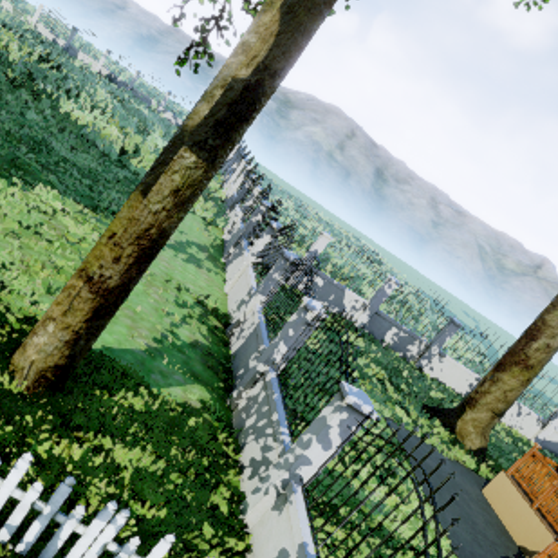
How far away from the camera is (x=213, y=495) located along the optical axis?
294 inches

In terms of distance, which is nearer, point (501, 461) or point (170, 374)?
point (170, 374)

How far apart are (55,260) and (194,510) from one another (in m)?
5.68

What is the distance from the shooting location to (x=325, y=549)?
870 cm

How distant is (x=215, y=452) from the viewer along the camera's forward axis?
335 inches

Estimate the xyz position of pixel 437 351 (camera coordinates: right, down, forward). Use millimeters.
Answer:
(6122, 2988, 25060)

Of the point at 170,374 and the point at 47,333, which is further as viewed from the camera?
the point at 170,374

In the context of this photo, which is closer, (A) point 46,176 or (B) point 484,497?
(A) point 46,176

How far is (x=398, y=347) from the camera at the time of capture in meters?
25.0

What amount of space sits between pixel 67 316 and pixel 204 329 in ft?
21.4

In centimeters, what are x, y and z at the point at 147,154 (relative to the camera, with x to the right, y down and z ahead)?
(-611, -565, 2584)

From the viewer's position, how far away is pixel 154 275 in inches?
535

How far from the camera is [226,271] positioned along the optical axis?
60.7ft

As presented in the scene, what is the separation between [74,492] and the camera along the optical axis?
582 centimetres

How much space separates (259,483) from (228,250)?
1244 centimetres

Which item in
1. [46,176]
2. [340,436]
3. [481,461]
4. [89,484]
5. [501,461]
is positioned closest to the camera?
[89,484]

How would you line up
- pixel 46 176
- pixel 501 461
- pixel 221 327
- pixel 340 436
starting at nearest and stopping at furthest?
pixel 340 436 → pixel 221 327 → pixel 46 176 → pixel 501 461

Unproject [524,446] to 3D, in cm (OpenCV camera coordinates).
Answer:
(927, 666, 2478)

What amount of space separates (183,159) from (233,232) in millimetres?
15517

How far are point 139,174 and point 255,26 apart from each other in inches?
681

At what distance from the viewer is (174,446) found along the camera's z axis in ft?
25.9

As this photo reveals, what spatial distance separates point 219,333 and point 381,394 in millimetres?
6347

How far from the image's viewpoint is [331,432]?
715 centimetres
